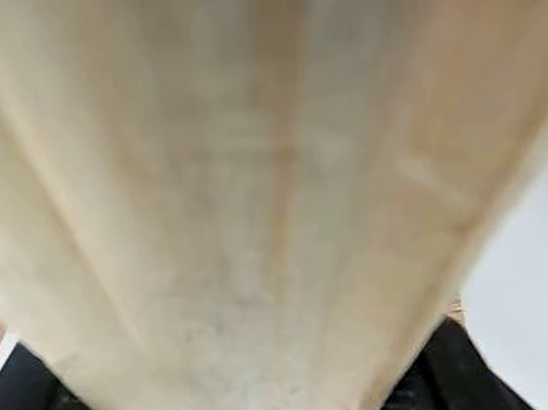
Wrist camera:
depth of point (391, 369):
6.7 cm.
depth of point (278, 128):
4.3 cm.
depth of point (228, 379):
6.2 cm.
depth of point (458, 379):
6.4 cm.
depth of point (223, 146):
4.3 cm.
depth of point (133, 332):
5.7 cm.
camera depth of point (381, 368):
6.6 cm.
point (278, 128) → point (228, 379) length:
3.5 cm.
